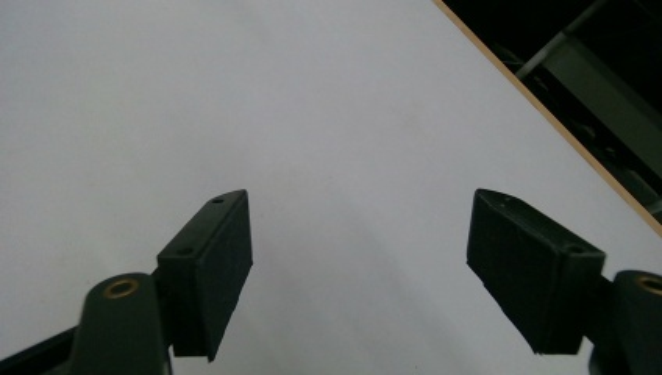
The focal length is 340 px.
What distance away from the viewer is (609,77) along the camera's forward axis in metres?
1.359

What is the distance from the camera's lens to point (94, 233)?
0.503 feet

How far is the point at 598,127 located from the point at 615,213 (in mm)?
1868

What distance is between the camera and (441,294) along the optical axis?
0.206 meters

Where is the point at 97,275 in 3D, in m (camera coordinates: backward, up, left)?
(-0.146, -0.038, 0.101)

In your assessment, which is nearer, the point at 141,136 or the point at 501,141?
the point at 141,136

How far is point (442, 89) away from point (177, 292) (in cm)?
30.1

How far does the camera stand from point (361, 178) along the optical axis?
226mm

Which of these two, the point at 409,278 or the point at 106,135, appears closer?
the point at 106,135

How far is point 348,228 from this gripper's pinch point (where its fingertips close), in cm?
9.3

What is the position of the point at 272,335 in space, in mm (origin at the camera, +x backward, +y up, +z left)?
(-161, -70, 27)

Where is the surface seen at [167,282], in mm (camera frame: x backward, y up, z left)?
(-67, -19, 32)

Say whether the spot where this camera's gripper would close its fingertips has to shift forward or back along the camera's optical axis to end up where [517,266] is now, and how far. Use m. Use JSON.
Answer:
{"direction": "back", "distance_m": 0.033}

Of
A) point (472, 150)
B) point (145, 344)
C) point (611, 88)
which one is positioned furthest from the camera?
point (611, 88)

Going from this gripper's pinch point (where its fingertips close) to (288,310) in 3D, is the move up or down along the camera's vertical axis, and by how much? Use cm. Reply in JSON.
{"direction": "down", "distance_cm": 5.2}

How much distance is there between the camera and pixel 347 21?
30.9 cm

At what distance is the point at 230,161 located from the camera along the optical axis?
196 mm

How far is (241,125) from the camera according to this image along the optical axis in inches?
8.29

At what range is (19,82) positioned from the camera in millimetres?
174

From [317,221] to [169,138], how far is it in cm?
9.6

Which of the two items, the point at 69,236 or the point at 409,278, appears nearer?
the point at 69,236

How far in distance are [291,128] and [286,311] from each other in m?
0.115

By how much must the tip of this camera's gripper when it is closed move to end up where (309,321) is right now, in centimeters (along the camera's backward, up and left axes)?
(-5.8, -5.8, 1.9)

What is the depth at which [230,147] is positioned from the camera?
0.201 m

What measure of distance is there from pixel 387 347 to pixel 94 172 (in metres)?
0.174

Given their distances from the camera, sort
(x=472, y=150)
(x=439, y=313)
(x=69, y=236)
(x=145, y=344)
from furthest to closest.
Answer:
(x=472, y=150) → (x=439, y=313) → (x=69, y=236) → (x=145, y=344)

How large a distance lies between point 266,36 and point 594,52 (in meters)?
1.661
